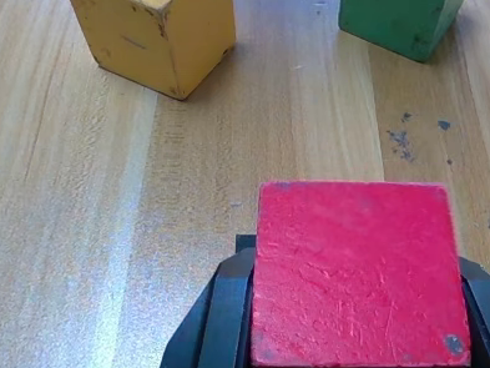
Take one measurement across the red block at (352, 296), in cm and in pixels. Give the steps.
Physical span ≈ 4.1 cm
Edge pixels: (253, 296), (461, 296)
Apparent span = 461 − 253 = 208 px
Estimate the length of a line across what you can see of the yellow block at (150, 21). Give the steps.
Physical span ≈ 5.4 cm
Edge pixels: (79, 21), (233, 21)
Apparent span = 233 − 79 = 154 px
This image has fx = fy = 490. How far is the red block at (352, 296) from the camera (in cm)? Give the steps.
Distance = focal length × physical span ÷ apparent span = 490 × 4.1 ÷ 208 = 9.7 cm
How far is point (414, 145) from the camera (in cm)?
17.5
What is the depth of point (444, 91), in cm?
18.8
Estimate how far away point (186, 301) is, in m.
0.14
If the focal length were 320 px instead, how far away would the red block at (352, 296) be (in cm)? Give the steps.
Distance = focal length × physical span ÷ apparent span = 320 × 4.1 ÷ 208 = 6.3 cm
